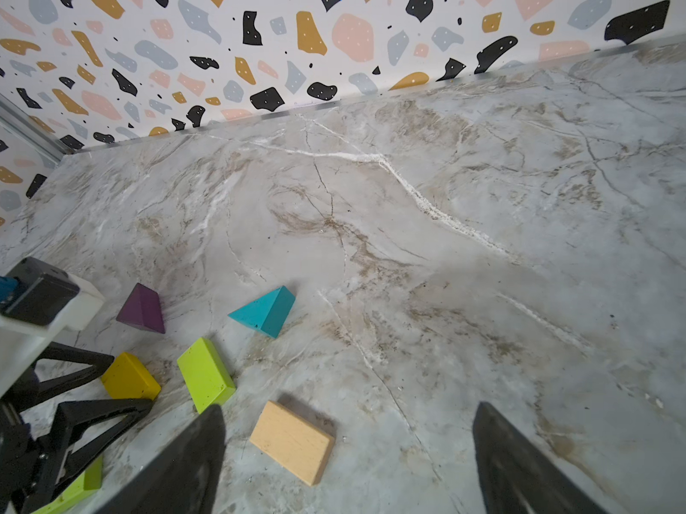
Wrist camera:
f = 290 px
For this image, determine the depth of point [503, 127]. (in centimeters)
The distance from the camera to point [503, 127] is 31.3 cm.
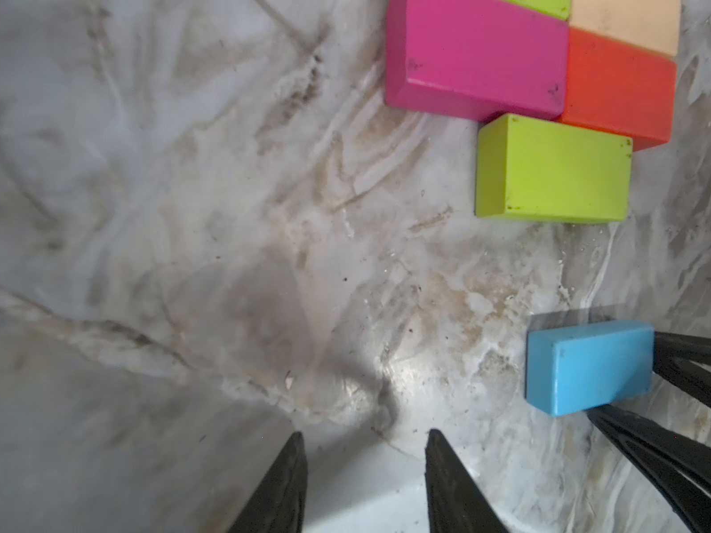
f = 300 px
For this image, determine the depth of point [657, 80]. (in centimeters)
The distance from the camera to point [657, 80] is 11.4 cm.
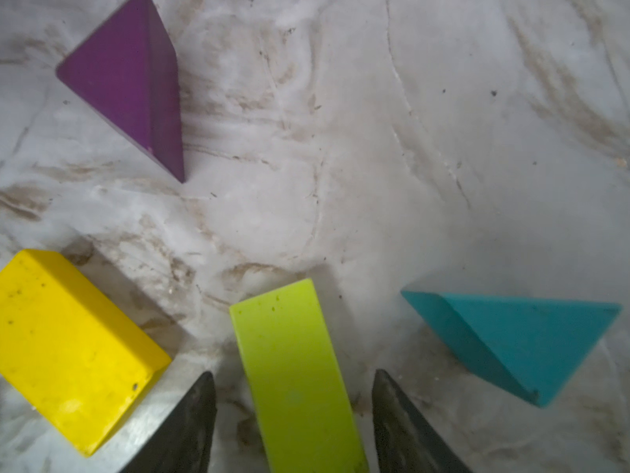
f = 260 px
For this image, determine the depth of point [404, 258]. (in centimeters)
The distance from the camera to point [404, 258] is 11.2 cm.
